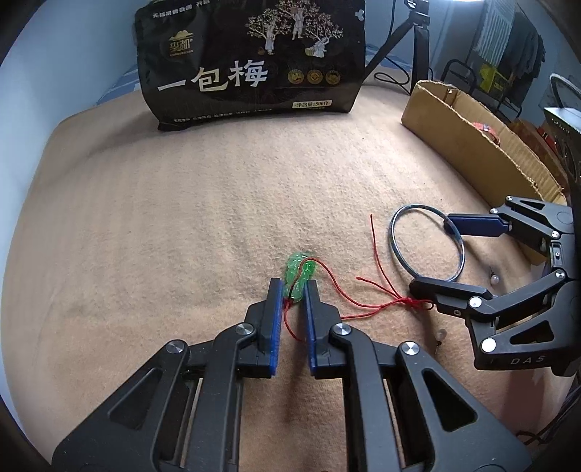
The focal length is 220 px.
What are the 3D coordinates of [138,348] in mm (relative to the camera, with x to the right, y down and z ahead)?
(-88, 68, 93)

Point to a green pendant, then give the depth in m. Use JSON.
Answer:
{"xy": [300, 271], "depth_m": 0.127}

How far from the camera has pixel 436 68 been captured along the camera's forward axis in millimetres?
1338

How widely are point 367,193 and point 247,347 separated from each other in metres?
0.138

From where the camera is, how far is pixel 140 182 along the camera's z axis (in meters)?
0.157

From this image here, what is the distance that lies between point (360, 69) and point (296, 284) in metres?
0.225

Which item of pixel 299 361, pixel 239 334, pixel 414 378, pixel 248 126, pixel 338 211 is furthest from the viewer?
pixel 248 126

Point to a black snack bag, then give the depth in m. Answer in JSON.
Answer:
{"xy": [251, 62], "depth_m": 0.170}

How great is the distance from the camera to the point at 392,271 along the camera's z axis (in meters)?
0.131

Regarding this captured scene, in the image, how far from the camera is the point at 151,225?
0.136m

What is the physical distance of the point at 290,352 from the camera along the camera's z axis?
0.103 m

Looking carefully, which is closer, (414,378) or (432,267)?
(414,378)

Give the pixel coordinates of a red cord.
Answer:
[410,301]

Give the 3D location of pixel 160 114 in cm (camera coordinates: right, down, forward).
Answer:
(-13.8, -12.1, 18.5)

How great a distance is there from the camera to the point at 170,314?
107mm

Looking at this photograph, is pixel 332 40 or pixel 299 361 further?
pixel 332 40

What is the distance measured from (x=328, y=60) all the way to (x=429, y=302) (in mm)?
234

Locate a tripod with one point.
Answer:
[418, 40]

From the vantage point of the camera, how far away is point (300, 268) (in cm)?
12.9

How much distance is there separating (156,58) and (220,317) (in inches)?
9.00

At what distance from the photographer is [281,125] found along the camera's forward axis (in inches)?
8.14
